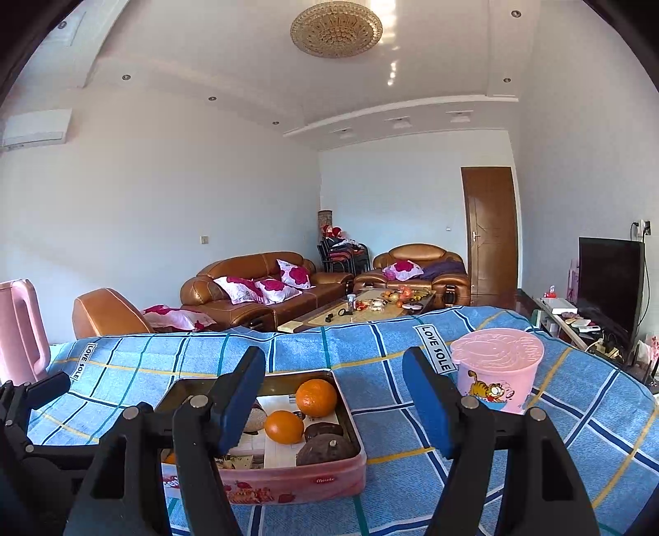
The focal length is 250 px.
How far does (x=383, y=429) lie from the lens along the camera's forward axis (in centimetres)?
23.1

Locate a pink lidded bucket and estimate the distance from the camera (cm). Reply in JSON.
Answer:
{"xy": [496, 377], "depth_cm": 17.9}

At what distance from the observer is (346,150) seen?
4.26 m

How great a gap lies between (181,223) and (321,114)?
8.269 feet

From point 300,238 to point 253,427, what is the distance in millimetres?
3964

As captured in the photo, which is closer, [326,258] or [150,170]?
[150,170]

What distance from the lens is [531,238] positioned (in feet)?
9.30

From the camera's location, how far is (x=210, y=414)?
0.07 meters

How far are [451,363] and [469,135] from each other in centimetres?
449.5

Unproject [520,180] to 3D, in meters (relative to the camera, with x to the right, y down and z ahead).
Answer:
(2.968, -1.629, 2.917)

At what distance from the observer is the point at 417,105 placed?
107.22 inches

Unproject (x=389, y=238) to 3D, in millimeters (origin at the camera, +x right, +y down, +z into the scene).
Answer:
(973, -767, 4170)

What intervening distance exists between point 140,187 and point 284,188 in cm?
231.7

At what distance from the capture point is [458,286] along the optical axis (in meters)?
2.85

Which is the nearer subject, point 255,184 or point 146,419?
point 146,419

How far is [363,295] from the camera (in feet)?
7.18

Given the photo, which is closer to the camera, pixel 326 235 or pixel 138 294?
pixel 138 294

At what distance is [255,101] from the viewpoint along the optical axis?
100.54 inches
